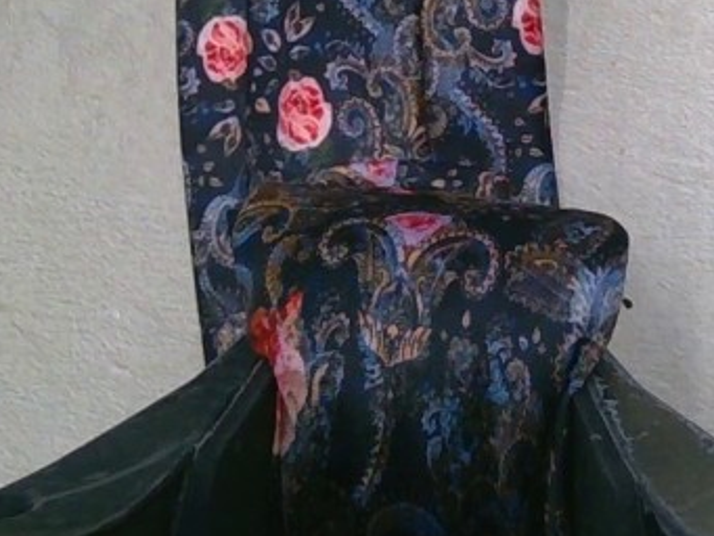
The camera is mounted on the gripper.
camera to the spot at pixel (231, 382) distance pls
11.6 cm

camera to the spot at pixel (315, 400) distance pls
10.5 cm

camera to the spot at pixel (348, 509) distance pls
9.0 cm

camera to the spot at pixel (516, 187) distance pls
15.8 cm

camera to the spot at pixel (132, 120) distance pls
17.3 cm

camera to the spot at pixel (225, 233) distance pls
16.5 cm

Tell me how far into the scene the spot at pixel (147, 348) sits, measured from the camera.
16.9 cm

